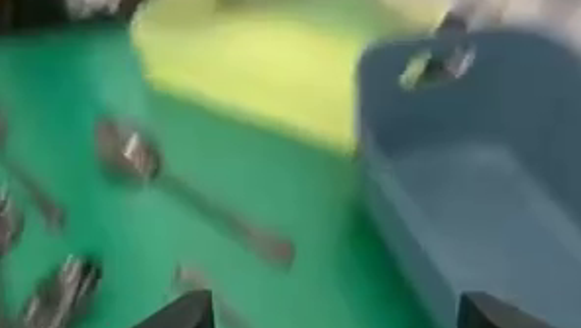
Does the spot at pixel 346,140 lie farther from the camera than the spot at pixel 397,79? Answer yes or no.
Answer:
Yes.
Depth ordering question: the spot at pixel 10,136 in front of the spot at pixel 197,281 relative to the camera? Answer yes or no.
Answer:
No.
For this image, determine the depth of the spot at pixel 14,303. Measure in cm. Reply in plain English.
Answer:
Roughly 41.7 cm.
